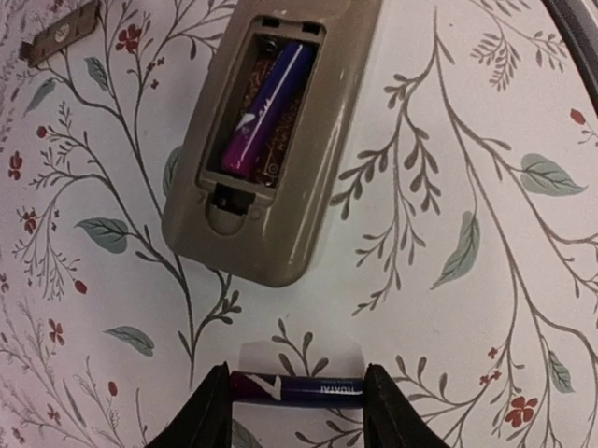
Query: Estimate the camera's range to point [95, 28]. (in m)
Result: 0.119 metres.
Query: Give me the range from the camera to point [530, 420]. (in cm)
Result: 9.0 centimetres.
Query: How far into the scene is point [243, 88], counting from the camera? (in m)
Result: 0.091 metres.
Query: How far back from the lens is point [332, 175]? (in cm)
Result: 8.7 centimetres.
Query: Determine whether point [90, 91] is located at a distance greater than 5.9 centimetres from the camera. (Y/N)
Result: Y.
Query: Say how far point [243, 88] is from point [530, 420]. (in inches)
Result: 6.6 inches.
